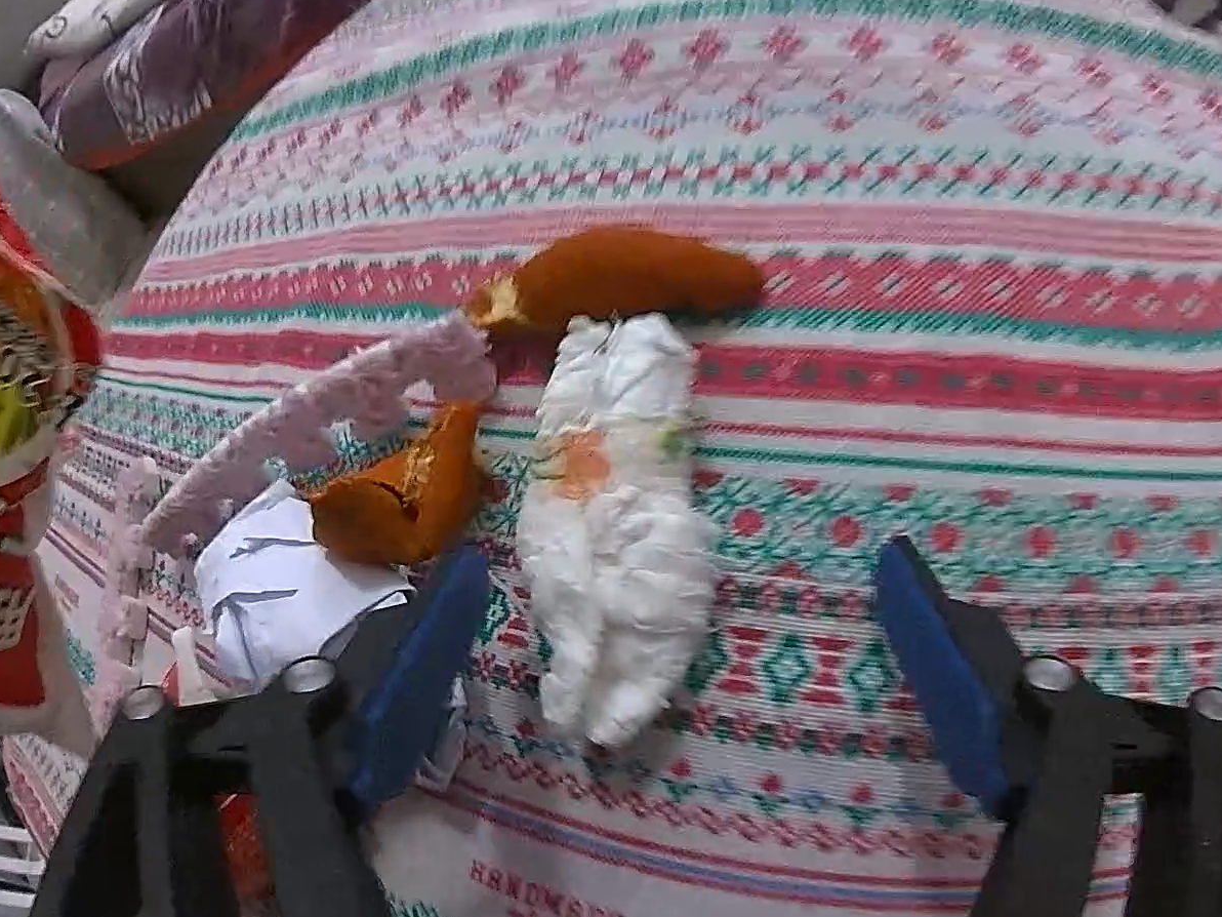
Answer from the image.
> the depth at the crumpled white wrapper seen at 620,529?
approx. 11.6 centimeters
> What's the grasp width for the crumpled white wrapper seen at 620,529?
approx. 3.9 centimeters
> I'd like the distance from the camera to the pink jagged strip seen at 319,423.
approx. 15.7 centimeters
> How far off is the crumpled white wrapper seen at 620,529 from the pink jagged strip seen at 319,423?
approx. 10.2 centimeters
